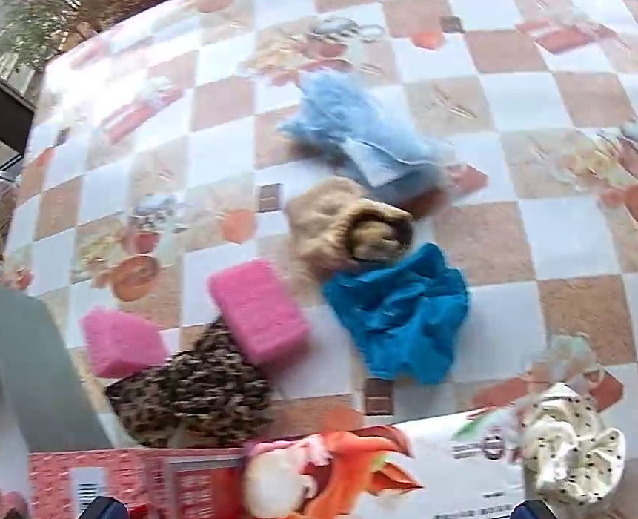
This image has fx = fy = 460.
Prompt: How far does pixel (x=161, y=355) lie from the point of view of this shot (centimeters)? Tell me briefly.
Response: About 32.6 cm from the camera.

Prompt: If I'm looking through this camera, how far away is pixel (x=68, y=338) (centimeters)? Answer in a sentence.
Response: I'd estimate 37.7 cm.

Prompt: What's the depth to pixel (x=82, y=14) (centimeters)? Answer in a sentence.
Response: The camera is 363.5 cm from pixel (x=82, y=14).

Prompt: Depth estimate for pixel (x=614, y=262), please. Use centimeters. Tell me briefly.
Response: Roughly 27.7 cm from the viewpoint.

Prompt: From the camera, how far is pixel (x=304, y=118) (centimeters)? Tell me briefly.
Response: Maybe 35.2 cm.

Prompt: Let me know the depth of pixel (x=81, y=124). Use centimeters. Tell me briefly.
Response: Around 47.9 cm.

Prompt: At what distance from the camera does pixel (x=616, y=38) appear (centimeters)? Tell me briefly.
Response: About 34.5 cm from the camera.

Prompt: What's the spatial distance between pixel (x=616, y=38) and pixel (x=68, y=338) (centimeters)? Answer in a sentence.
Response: That's roughly 59.9 cm.

